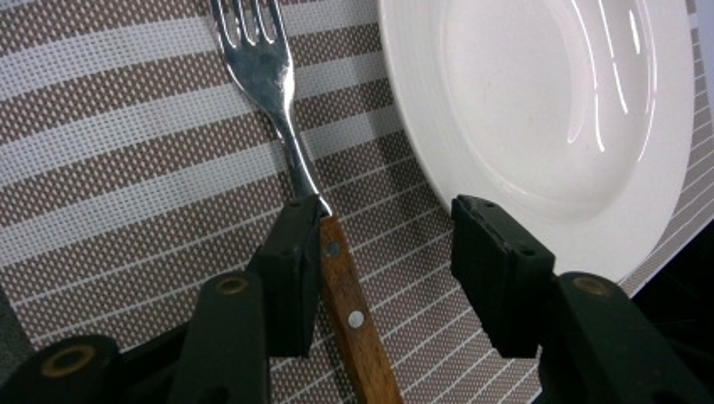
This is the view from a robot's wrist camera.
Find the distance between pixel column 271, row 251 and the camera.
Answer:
It's roughly 7.1 centimetres from the lens.
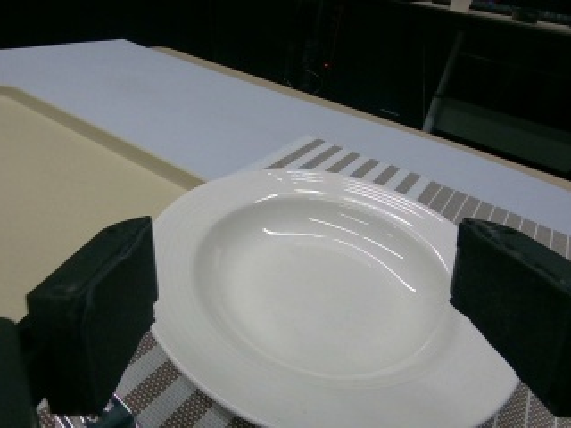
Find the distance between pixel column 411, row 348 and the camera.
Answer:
It's roughly 20.3 centimetres from the lens.
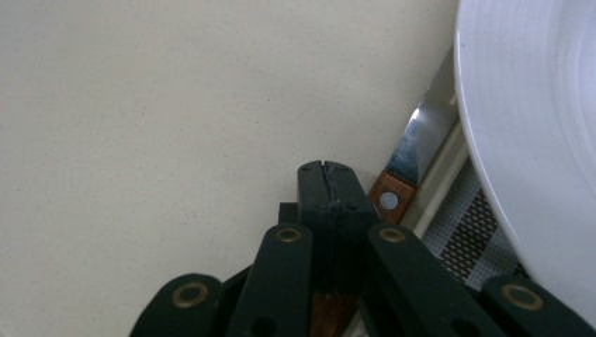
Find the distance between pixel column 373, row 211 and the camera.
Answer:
It's roughly 7.4 centimetres from the lens.
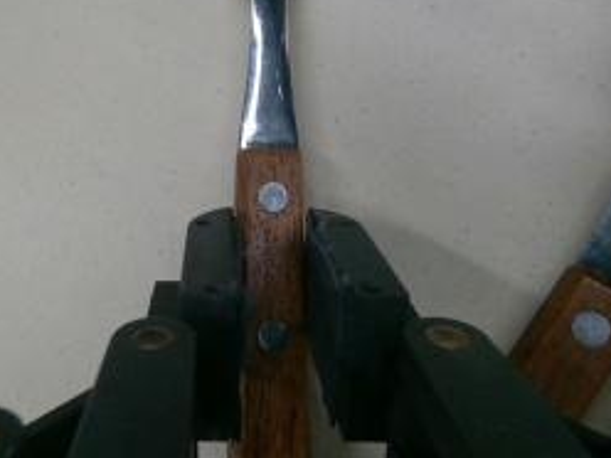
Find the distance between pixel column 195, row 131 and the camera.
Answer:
It's roughly 12.5 centimetres from the lens.
